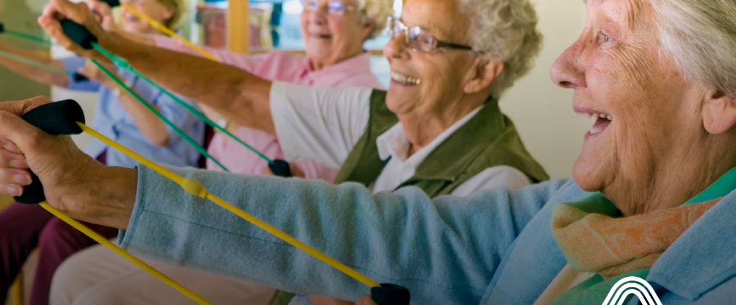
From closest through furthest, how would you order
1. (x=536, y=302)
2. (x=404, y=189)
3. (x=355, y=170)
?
1. (x=536, y=302)
2. (x=404, y=189)
3. (x=355, y=170)

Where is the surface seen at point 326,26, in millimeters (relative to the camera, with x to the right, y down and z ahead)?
(-131, -404, 1824)

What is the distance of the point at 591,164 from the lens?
630 mm

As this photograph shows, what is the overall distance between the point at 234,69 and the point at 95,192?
809 millimetres

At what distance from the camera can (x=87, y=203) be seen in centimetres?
61

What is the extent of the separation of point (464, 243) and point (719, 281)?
1.12ft

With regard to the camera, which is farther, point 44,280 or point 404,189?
point 44,280

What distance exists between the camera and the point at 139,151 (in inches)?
70.5

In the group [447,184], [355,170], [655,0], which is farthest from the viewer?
[355,170]

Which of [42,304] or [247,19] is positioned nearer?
[42,304]

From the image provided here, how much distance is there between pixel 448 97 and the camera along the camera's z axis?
1.22 metres

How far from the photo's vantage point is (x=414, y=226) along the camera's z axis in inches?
30.2

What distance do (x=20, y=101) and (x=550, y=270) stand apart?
61 centimetres

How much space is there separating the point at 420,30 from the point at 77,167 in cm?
79

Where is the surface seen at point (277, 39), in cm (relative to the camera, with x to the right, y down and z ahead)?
(-39, -49, 248)

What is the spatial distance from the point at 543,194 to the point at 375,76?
106 centimetres

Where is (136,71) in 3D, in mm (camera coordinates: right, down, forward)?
(-477, -167, 1184)

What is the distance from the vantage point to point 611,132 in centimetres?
61

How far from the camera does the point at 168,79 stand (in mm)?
1278

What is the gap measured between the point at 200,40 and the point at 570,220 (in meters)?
2.24

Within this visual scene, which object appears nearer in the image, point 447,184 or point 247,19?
point 447,184

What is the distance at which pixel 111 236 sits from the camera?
1.58 metres

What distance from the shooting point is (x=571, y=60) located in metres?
0.65
